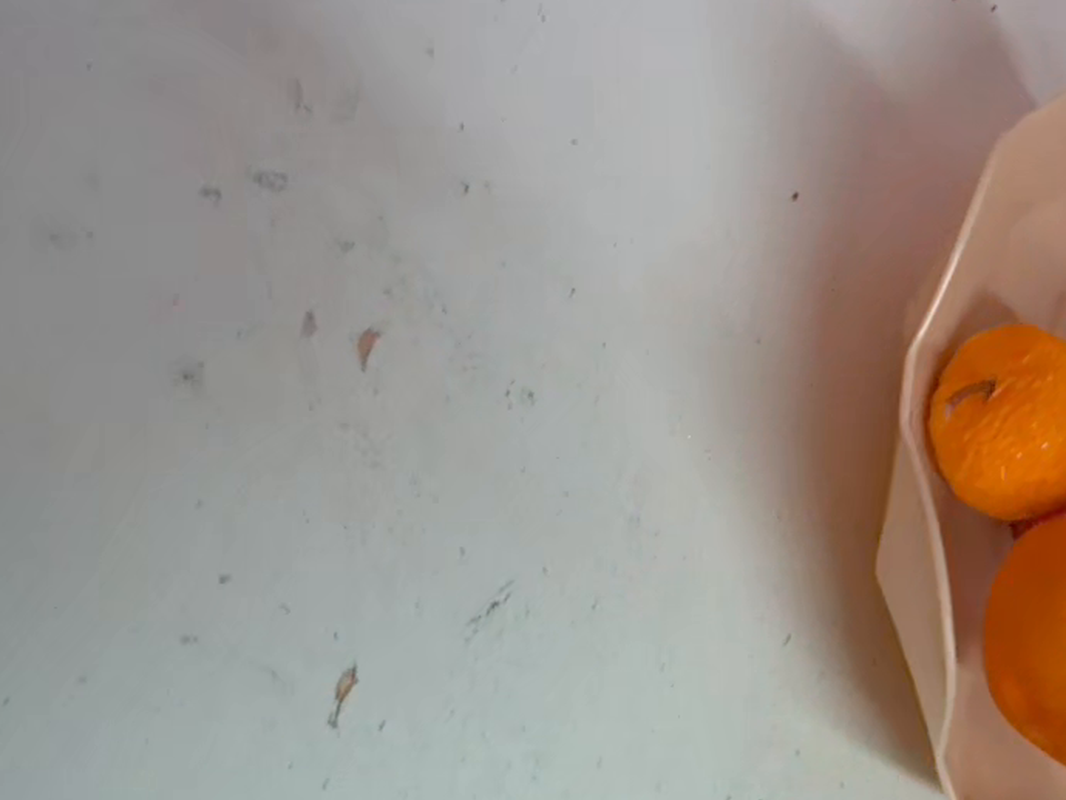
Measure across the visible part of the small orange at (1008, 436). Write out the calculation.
True span ≈ 5.1 cm
Edge pixels: (969, 504), (1064, 341)
Span in the image = sqrt((1064 - 969)^2 + (504 - 341)^2) = 189 px
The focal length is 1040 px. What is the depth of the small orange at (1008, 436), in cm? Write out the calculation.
Distance from the camera = focal length * true span / span in the image = 1040 * 5.1 / 189 = 28.1 cm
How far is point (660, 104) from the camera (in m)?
0.269
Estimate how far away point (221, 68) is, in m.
0.194
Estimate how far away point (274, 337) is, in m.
0.197
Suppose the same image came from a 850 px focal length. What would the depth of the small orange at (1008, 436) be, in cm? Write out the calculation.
Distance from the camera = focal length * true span / span in the image = 850 * 5.1 / 189 = 22.9 cm
